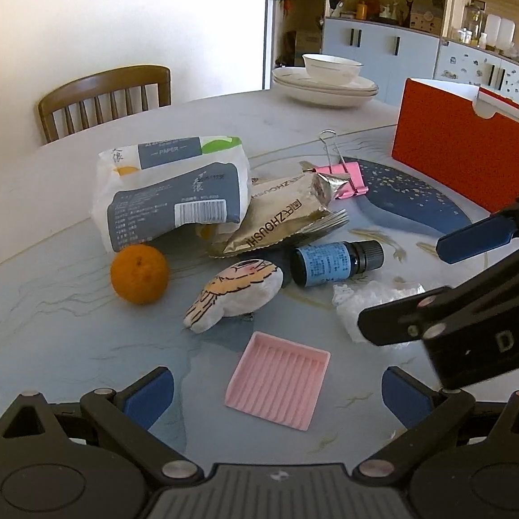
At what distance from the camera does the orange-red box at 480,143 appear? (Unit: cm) About 28.4 centimetres.
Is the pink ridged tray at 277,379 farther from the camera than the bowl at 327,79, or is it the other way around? The bowl sits farther back.
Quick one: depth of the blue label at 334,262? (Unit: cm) 20.2 centimetres.
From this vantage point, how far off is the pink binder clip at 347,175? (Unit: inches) Depth: 10.1 inches.
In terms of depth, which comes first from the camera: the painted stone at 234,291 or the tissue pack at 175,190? The painted stone is closer to the camera.
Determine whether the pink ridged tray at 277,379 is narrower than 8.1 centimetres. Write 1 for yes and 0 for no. 1
